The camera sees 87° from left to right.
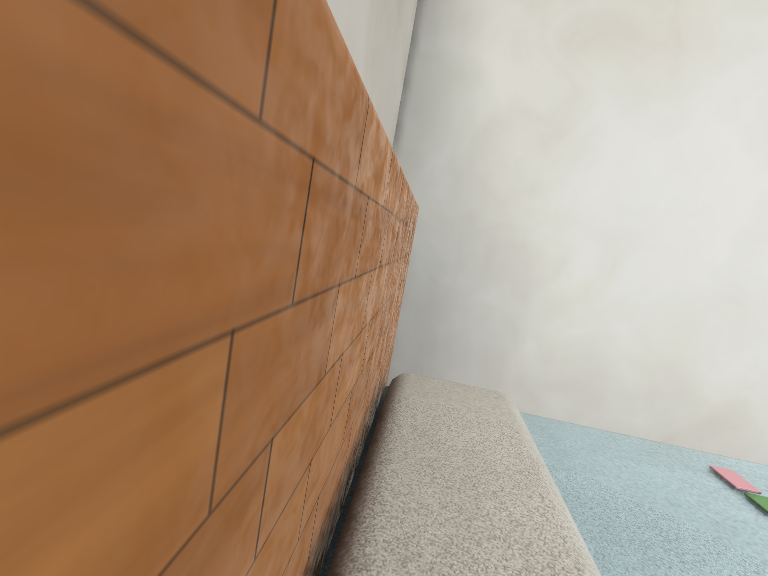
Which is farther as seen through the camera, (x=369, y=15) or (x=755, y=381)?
(x=755, y=381)

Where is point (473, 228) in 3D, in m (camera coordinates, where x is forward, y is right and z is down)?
(1.703, 0.378, -0.251)

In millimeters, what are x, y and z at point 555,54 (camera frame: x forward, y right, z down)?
(1590, 677, -921)

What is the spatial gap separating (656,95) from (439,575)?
1835mm

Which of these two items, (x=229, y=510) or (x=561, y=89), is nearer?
(x=229, y=510)

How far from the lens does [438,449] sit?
28.18 inches

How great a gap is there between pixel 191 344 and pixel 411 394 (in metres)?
0.858

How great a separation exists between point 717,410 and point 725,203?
841mm

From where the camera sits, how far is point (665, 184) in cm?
159.2

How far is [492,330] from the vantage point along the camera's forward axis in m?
1.740

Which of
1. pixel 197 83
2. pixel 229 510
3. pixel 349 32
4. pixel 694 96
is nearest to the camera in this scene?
pixel 197 83

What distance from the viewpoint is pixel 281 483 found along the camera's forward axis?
27.3cm

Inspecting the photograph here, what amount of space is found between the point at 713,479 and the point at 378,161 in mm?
1219

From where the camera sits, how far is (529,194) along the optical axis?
1660mm

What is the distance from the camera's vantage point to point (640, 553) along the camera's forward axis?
703mm

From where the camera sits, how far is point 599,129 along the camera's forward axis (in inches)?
63.00

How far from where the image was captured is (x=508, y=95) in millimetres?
1628

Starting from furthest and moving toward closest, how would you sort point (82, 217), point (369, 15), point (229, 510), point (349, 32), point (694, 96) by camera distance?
point (694, 96) > point (369, 15) > point (349, 32) > point (229, 510) > point (82, 217)

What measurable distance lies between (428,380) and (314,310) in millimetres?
839

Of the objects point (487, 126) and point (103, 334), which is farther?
point (487, 126)

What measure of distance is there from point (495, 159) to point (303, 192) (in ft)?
5.285

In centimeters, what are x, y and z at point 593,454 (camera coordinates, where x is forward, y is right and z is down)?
(105.1, 54.6, 43.4)

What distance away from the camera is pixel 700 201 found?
158.4 centimetres
